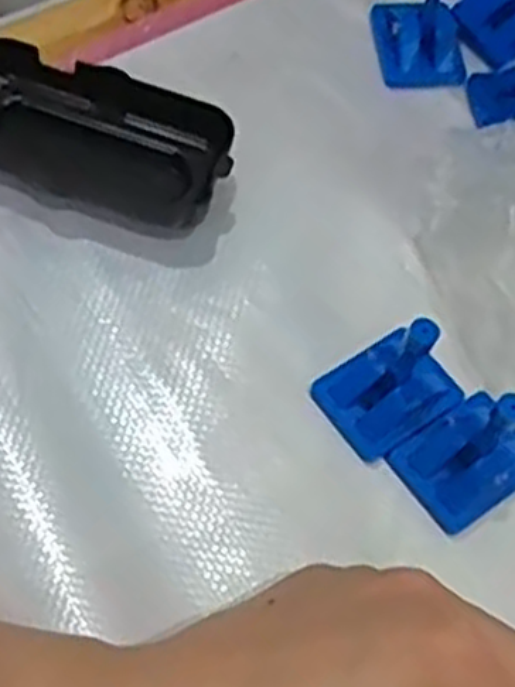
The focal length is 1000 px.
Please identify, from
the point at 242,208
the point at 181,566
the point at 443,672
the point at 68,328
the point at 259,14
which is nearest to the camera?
the point at 443,672

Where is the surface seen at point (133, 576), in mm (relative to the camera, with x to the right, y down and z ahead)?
(-39, 73, 315)

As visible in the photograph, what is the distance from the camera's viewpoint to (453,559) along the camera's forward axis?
0.333 meters

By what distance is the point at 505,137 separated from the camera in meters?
0.365

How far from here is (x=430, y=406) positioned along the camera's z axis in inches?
13.72

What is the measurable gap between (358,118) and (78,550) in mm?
215

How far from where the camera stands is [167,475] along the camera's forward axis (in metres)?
0.335

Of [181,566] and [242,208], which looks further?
[242,208]

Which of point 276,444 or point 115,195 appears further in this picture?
point 115,195

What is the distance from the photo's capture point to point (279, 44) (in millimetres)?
434

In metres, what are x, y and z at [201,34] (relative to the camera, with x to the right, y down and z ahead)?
(-0.025, -0.134, 0.435)

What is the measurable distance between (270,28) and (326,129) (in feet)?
0.192

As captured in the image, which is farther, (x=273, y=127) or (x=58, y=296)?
(x=273, y=127)

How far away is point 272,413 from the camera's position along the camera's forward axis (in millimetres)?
354

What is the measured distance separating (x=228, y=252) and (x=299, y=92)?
86 millimetres

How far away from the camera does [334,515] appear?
338mm

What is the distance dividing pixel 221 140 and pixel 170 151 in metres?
0.023

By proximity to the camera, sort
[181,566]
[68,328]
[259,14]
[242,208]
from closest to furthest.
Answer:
[181,566]
[68,328]
[242,208]
[259,14]

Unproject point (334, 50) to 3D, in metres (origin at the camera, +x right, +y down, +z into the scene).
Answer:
(0.032, -0.126, 0.437)

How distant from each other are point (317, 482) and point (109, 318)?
0.306 ft

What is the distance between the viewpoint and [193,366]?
0.358 meters

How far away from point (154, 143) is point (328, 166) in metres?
0.071

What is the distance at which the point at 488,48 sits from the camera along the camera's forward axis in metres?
0.438
